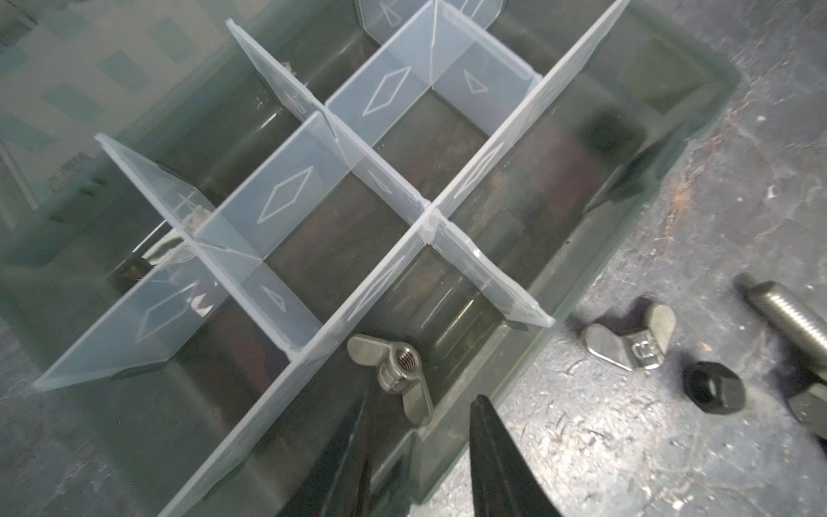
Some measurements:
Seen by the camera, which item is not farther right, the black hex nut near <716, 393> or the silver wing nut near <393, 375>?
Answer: The silver wing nut
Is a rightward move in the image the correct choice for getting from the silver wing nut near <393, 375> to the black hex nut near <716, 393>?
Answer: Yes
